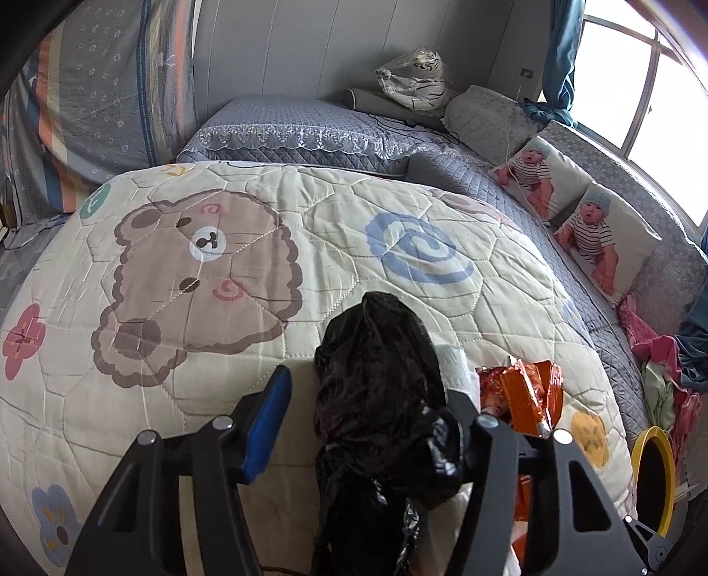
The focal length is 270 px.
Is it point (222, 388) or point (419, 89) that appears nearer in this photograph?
point (222, 388)

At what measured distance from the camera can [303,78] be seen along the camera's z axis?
139.6 cm

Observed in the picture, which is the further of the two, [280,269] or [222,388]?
[280,269]

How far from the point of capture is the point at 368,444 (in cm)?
8.4

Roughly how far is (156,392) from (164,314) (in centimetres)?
6.1

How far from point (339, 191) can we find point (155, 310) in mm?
244

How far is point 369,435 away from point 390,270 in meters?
0.17

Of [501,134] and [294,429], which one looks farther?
[501,134]

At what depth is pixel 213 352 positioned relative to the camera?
15.9 centimetres

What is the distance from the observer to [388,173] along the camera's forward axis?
109.9 centimetres

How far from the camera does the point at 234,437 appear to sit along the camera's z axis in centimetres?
6.9

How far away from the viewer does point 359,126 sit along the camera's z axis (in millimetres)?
1092

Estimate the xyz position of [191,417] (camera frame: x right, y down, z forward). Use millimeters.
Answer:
(-96, 68, 129)

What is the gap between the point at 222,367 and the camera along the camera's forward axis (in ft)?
0.50

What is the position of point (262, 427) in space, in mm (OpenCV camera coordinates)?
(-29, 40, 77)

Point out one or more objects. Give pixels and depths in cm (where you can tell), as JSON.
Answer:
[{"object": "yellow-rimmed bin", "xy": [653, 478]}, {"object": "crumpled black plastic bag", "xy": [375, 376], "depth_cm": 10.0}]

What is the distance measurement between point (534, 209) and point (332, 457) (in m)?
1.16

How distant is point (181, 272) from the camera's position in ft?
0.63
